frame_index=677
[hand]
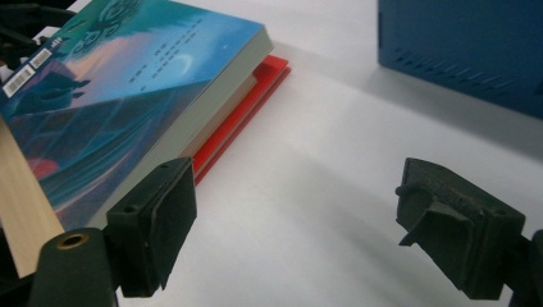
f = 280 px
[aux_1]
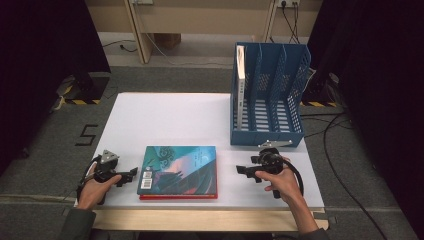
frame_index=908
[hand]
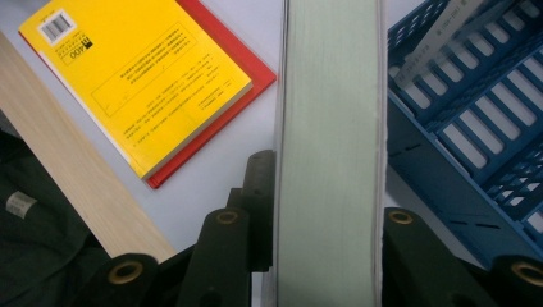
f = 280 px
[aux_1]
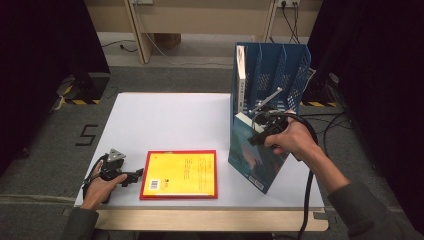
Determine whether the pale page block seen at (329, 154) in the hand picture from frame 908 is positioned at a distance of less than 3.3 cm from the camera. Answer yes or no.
no
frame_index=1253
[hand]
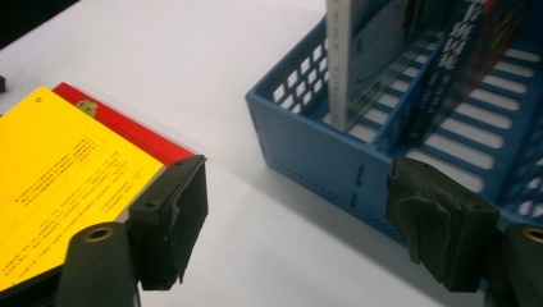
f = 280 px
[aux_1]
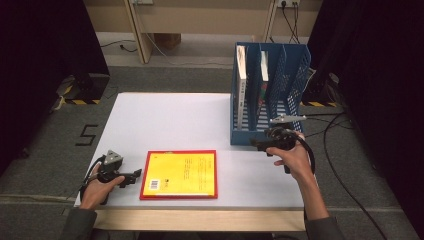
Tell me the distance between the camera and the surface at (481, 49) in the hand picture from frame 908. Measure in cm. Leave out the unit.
30.4
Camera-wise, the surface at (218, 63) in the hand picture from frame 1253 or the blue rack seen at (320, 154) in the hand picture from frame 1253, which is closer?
blue rack seen at (320, 154) in the hand picture from frame 1253
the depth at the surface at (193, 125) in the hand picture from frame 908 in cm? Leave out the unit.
27.3
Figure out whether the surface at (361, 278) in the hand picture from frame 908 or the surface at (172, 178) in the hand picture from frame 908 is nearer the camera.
surface at (361, 278) in the hand picture from frame 908
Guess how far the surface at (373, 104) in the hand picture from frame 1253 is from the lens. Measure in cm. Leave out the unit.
26.9
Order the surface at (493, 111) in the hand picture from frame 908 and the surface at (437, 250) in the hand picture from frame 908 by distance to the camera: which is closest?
surface at (437, 250) in the hand picture from frame 908
